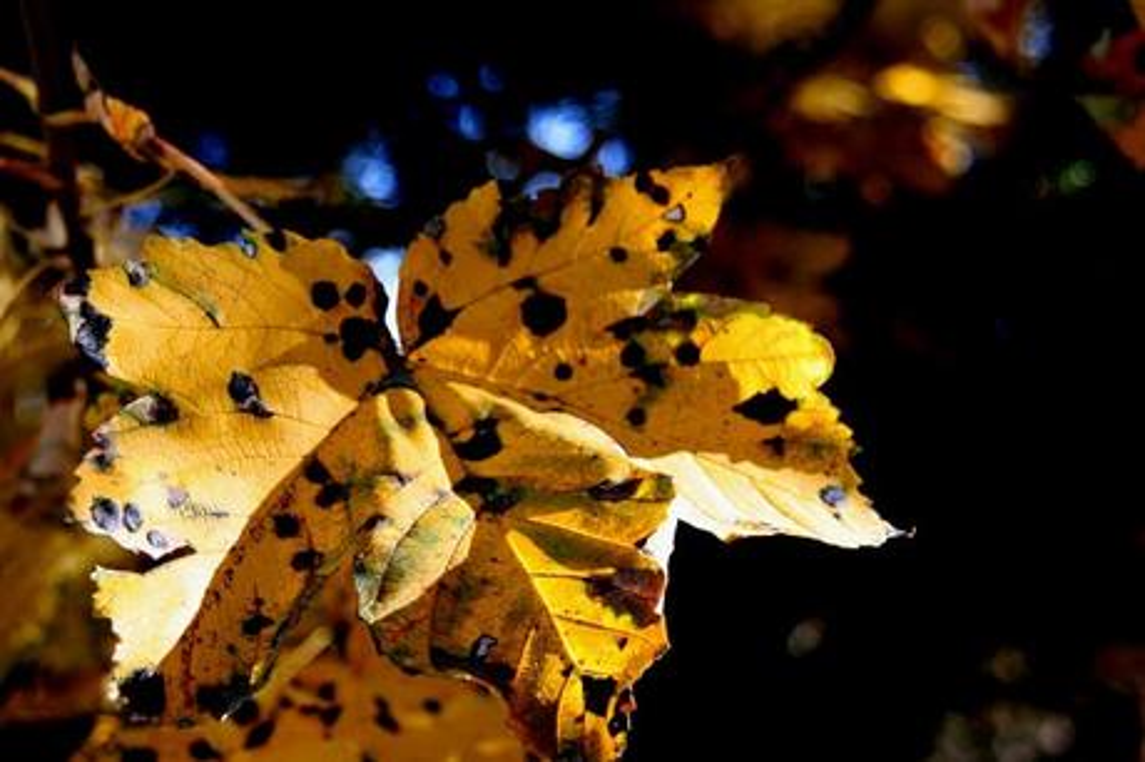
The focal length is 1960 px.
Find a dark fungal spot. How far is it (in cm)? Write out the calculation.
Position in the image: (93, 334)
Edge pixels: (88, 302), (100, 367)
Apparent span = √((100 - 88)² + (367 - 302)²) = 66 px
Actual span ≈ 1.0 cm
Depth = focal length · actual span / apparent span = 1960 · 1.0 / 66 = 29.7 cm
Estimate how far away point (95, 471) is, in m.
0.29
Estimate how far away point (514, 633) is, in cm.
29.5
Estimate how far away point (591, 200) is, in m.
0.32
